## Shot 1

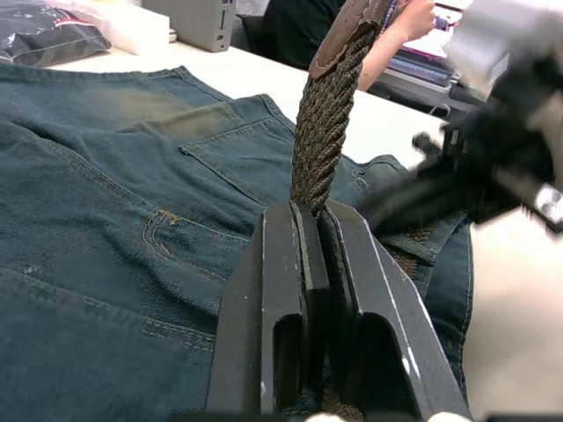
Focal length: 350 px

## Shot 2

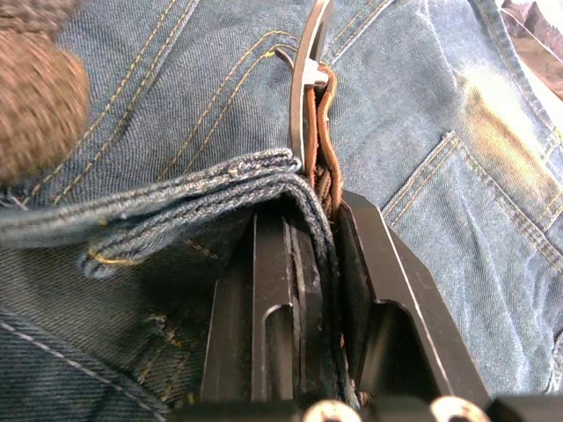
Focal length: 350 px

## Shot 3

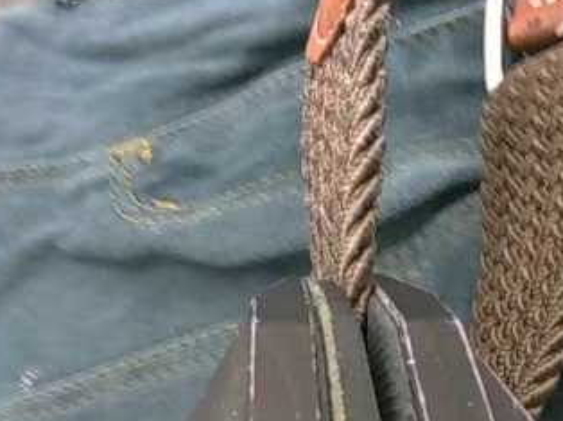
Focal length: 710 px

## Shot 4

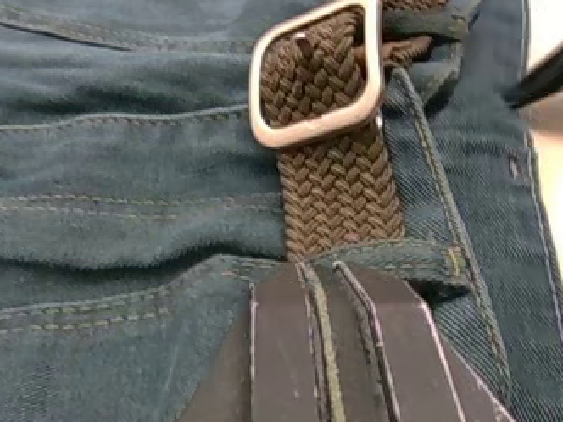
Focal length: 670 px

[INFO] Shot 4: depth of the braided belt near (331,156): 21cm
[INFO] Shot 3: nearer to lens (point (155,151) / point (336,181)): Point (336,181)
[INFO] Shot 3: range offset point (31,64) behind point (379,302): 22cm
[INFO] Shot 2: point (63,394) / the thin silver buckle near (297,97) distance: 9cm
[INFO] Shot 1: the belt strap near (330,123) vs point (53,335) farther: Point (53,335)
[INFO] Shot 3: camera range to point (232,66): 24cm
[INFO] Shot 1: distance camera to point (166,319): 19cm
